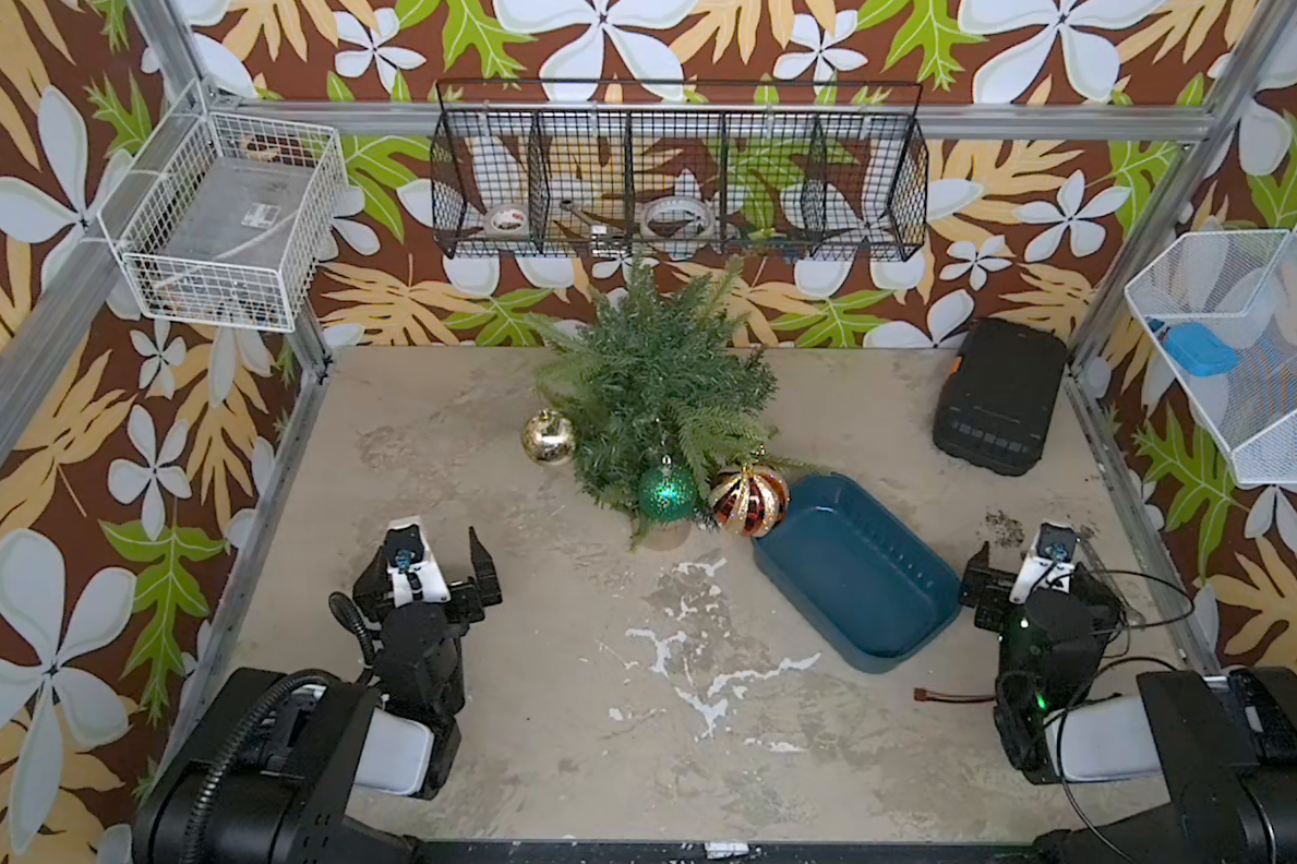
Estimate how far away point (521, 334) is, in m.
1.246
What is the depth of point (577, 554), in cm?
101.9
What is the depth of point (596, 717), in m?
0.887
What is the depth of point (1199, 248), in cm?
102.1
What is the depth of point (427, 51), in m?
0.899
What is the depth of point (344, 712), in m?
0.497
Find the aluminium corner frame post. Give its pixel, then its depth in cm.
(59, 300), 70.7 cm
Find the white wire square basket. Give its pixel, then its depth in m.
(230, 218), 0.875 m
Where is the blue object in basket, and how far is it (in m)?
(1198, 348), 0.877 m
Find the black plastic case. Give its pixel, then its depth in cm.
(999, 388), 115.0 cm
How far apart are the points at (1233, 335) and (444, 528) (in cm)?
96.4
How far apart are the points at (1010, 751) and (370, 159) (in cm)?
97.7
